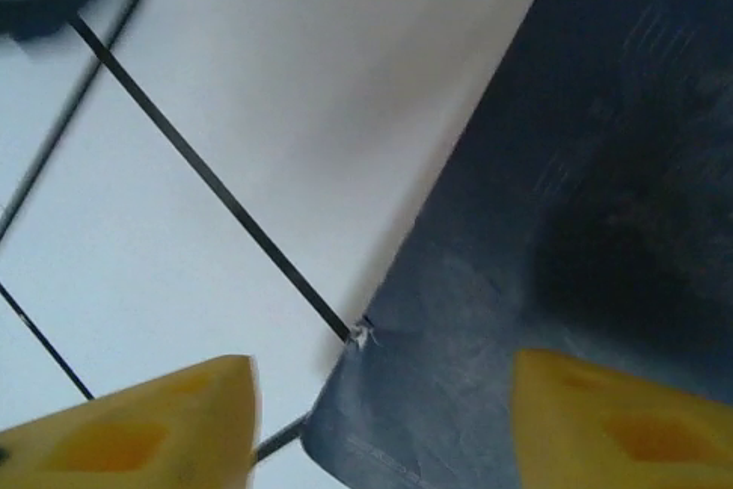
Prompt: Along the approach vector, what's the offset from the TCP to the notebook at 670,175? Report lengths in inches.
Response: Close to 0.5 in.

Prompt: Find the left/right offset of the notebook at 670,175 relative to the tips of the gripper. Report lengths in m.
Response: That's 0.044 m to the right.

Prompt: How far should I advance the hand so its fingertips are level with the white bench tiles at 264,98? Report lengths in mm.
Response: I'd say 52 mm.

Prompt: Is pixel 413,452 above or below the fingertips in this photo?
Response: In the photo, pixel 413,452 is below the fingertips.

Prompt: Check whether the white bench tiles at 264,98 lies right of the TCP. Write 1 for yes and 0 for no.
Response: 0

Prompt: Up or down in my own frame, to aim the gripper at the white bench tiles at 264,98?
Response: The gripper should go up.

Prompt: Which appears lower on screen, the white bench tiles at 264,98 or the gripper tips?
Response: In the picture, the gripper tips appear lower than the white bench tiles at 264,98.

